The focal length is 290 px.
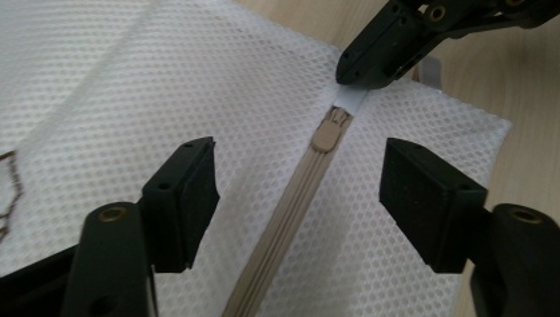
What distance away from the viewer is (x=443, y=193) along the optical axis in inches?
2.78

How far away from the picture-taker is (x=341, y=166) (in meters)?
0.144

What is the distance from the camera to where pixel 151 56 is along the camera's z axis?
153 mm

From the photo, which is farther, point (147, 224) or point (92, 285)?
point (147, 224)

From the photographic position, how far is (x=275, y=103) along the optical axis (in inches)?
6.05

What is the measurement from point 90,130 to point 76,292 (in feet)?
0.363

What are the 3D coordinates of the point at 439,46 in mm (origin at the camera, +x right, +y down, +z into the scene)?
(99, -70, 180)

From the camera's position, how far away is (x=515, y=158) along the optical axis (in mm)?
159

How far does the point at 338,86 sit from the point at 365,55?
0.034m

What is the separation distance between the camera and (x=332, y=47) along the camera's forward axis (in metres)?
0.170

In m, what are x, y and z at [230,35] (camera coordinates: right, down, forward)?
(-0.028, -0.070, 0.164)

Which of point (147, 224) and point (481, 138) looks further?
point (481, 138)

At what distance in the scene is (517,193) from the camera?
0.501 ft

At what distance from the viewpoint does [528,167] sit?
15.9 cm

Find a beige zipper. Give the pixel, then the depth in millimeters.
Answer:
[284, 224], 132 millimeters

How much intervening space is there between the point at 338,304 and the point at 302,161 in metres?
0.066

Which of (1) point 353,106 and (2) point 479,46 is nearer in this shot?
(1) point 353,106

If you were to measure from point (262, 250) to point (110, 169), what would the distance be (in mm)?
79
